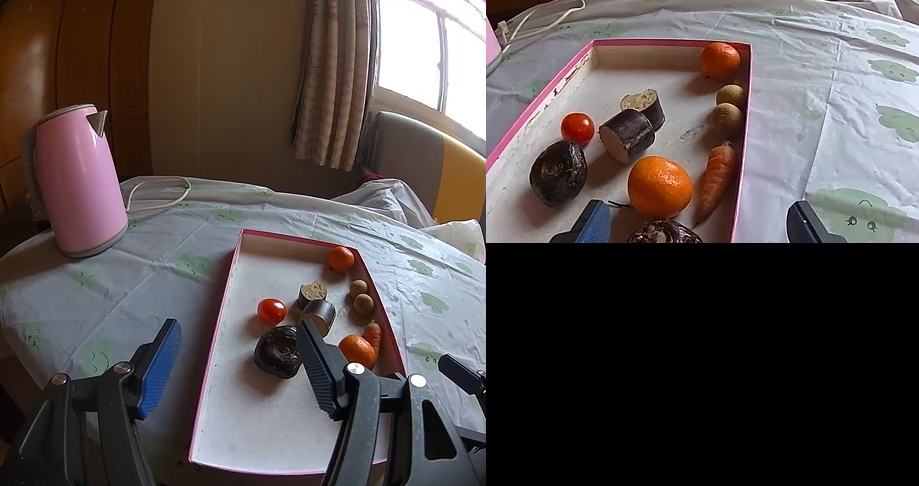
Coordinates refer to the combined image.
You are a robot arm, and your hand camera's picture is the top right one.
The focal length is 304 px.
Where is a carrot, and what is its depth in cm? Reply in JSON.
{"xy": [716, 180], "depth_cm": 19.3}
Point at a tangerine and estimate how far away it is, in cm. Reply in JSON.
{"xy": [659, 186], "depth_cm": 17.0}
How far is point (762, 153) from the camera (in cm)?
22.9
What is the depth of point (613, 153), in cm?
22.3
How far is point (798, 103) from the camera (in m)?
0.273
